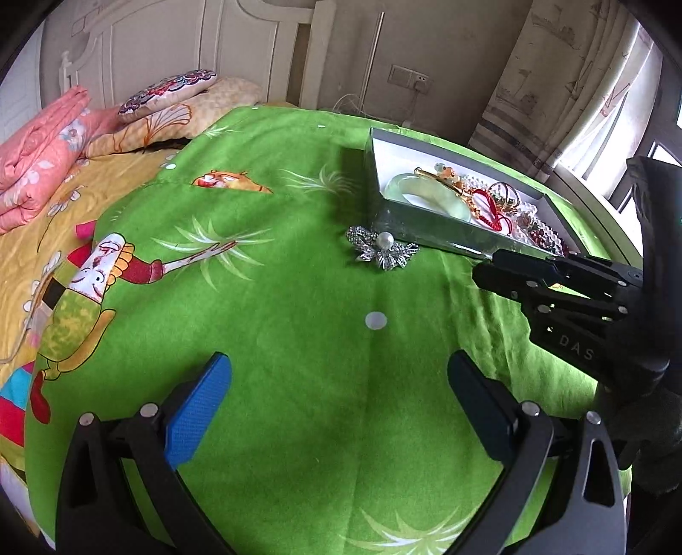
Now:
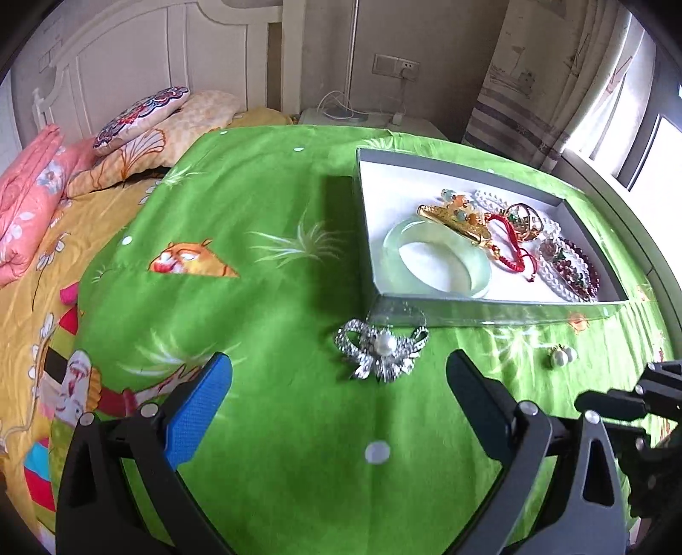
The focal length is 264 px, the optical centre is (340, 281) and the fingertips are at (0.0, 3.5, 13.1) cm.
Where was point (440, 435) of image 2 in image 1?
[429, 318]
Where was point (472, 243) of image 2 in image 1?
[456, 195]
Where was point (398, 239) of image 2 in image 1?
[398, 182]
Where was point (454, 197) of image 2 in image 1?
[444, 168]
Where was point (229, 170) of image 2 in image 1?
[262, 132]
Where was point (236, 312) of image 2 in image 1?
[268, 213]
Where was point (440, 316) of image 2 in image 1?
[428, 233]
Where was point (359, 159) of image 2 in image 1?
[371, 134]
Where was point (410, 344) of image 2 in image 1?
[404, 249]
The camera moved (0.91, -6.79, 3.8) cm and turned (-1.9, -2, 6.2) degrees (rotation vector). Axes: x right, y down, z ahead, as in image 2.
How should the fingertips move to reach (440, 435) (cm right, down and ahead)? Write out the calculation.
Match in image 1: (429, 318)
Lens distortion: too large to triangulate
Estimated depth ≈ 11.2 cm
Right of the camera ≈ 5.1 cm
Down from the camera ≈ 7.9 cm
Offset = (right, down, depth) - fingertips = (5.1, 7.9, 11.2) - (0.0, 3.5, 13.1) = (5.1, 4.4, -1.9) cm
Is that point where the fingertips would close? no
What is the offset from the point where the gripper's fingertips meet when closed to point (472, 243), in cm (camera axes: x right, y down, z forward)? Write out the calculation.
Match in image 1: (456, 195)
Lens distortion: too large to triangulate
Estimated depth ≈ 16.7 cm
Right of the camera ≈ 9.3 cm
Down from the camera ≈ -2.7 cm
Offset = (right, down, depth) - fingertips = (9.3, -2.7, 16.7) - (0.0, 3.5, 13.1) = (9.3, -6.2, 3.6) cm
Is that point where the fingertips would close? no
